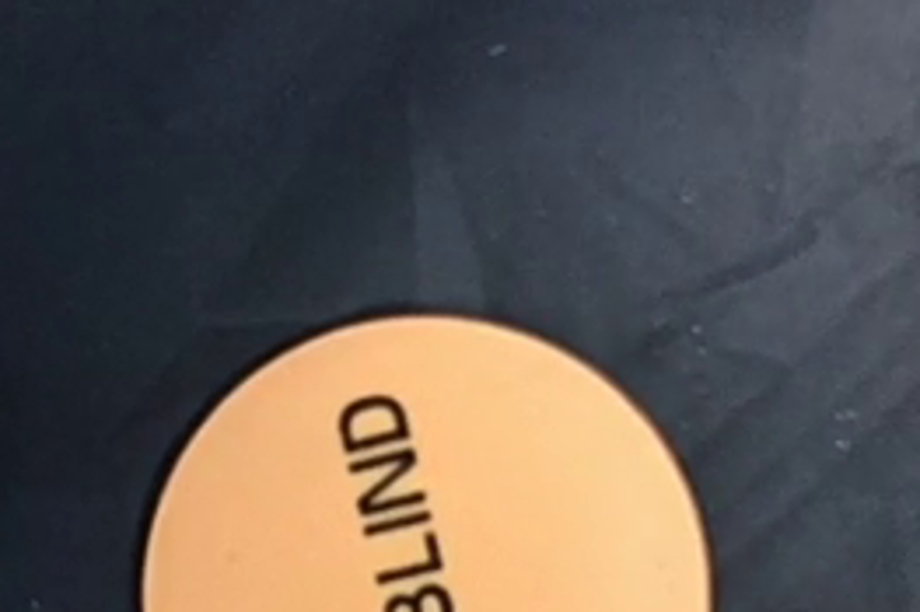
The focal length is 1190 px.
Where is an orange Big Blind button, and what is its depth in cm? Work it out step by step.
Location: (425, 564)
Opposite edges: (145, 599), (708, 599)
Apparent span = 708 - 145 = 563 px
Physical span ≈ 4.8 cm
Distance = focal length * physical span / apparent span = 1190 * 4.8 / 563 = 10.1 cm
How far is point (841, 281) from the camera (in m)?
0.100
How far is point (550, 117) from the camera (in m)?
0.106
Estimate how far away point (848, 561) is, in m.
0.096
